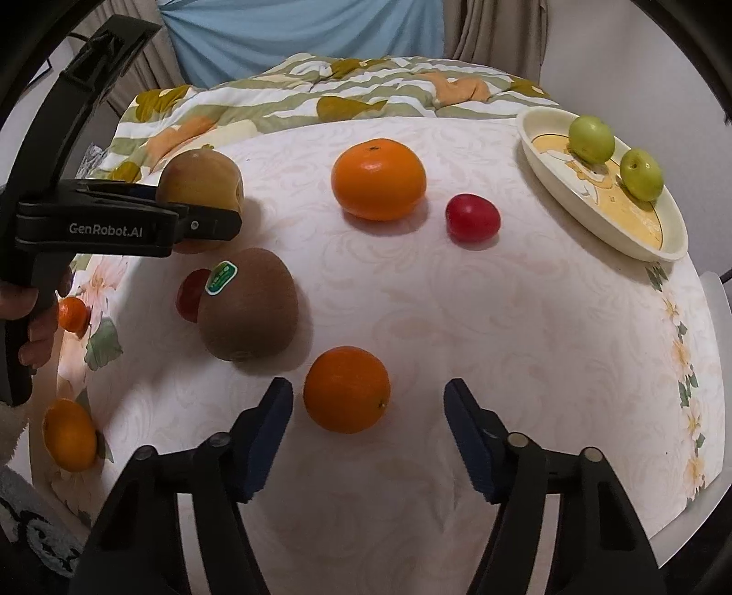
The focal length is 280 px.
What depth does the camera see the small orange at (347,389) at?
It's roughly 10.2 centimetres from the lens.
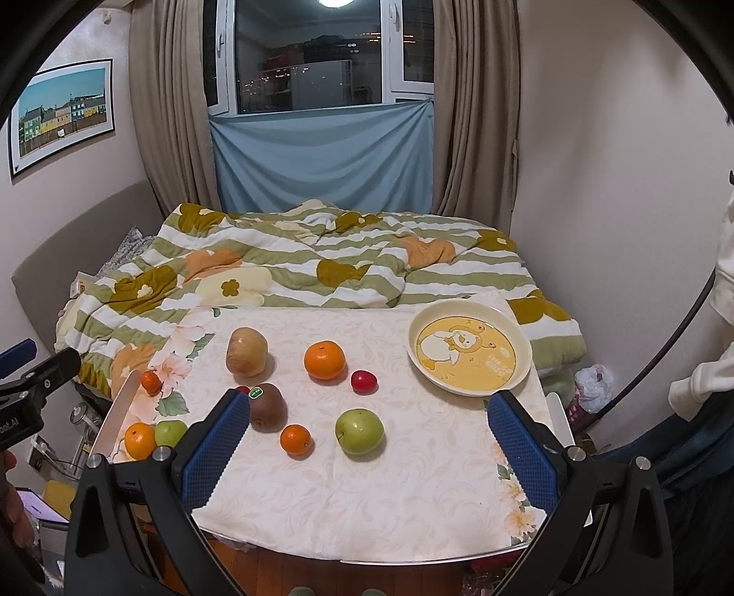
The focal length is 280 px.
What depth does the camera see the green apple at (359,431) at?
It's roughly 28.6 centimetres from the lens.
